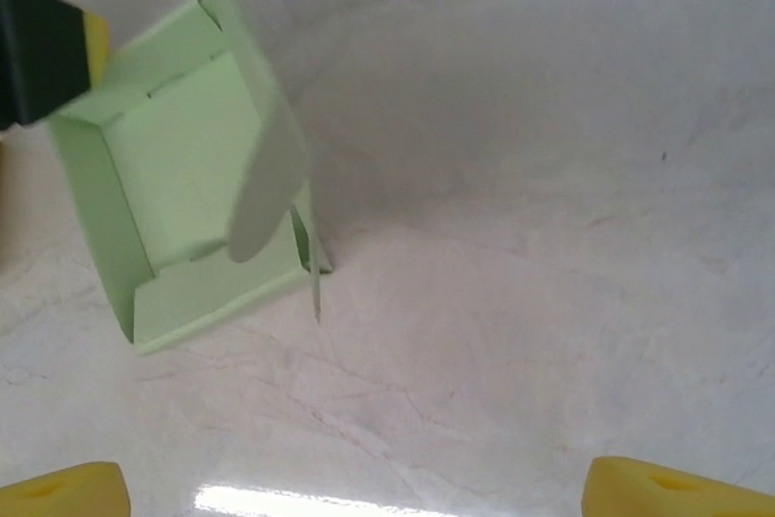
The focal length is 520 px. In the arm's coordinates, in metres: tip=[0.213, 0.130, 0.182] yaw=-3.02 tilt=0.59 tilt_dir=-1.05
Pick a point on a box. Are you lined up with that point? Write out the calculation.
Box: at (186, 190)
Going straight down, the gripper lands at: (439, 386)
Gap right in the image ≈ -0.143 m
Gap up in the image ≈ 0.111 m
Image right, in the arm's axes = (cos(yaw), sin(yaw)) = (cos(-3.02), sin(-3.02)) = (-0.993, -0.121)
Image up, in the arm's axes = (-sin(yaw), cos(yaw)) = (0.121, -0.993)
Move = gap right × image right + gap up × image up = -0.143 × (-0.993, -0.121) + 0.111 × (0.121, -0.993) = (0.155, -0.093) m
Target = tip + move = (0.213, 0.130) + (0.155, -0.093) = (0.368, 0.037) m
Distance to move = √(0.155² + (-0.093)²) = 0.181 m
Lined up (within 0.02 m)? 0.181 ≥ 0.02, so no
